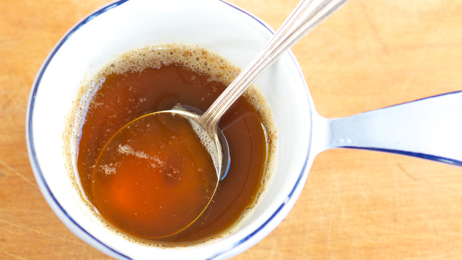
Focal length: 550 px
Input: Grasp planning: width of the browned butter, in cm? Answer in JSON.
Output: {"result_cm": 7.5}
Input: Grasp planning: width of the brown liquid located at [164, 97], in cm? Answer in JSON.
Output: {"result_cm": 7.1}
